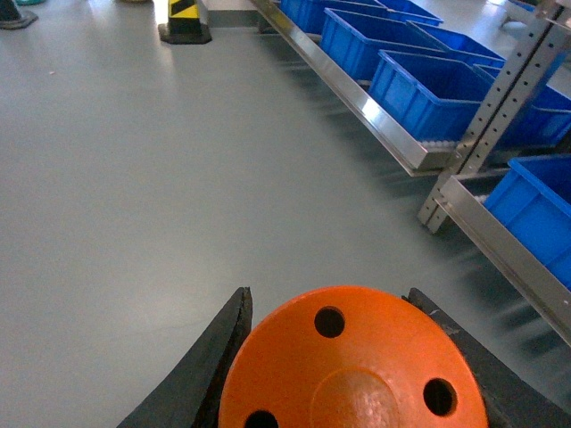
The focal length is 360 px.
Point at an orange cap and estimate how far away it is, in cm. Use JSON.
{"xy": [348, 356], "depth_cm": 6.5}
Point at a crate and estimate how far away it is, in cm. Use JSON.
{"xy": [530, 201], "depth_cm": 93.6}
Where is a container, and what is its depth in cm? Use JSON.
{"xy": [353, 37], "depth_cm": 149.2}
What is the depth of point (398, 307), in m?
0.072
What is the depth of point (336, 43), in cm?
160.6
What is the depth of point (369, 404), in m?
0.061
